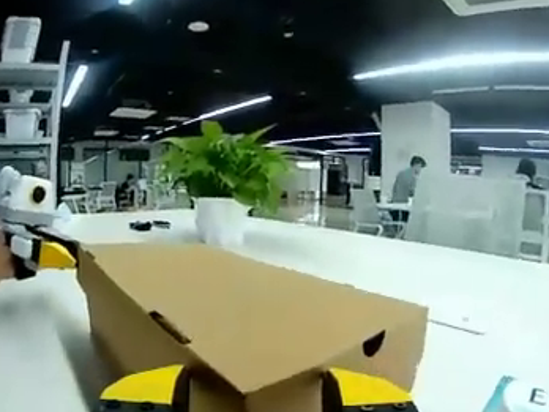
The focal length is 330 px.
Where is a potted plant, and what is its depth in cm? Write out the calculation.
Position in the image: (232, 176)
Edge pixels: (193, 198), (274, 149)
Apparent size = sqrt((274 - 193)^2 + (198 - 149)^2) = 95 px
Physical size: about 25.2 cm
Depth = focal length * physical size / apparent size = 330 * 25.2 / 95 = 87.5 cm
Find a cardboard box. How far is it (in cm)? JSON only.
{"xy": [256, 327], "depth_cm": 15.4}
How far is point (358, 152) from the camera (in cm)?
520.5
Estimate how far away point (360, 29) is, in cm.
285.4
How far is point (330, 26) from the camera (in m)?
2.885
